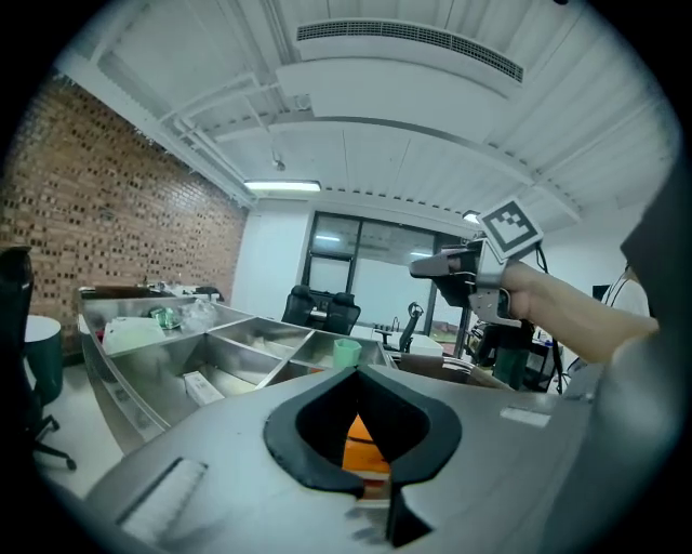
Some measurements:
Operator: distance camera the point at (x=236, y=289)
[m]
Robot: About 2.85 meters.
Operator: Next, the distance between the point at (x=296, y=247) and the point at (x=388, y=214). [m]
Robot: approx 1.78 meters
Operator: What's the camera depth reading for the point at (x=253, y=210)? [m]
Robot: Its depth is about 2.95 meters.
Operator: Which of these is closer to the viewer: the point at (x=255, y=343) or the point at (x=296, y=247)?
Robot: It's the point at (x=255, y=343).
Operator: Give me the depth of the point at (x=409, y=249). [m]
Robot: That's 3.08 meters.
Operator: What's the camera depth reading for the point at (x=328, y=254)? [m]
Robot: 3.09 meters.
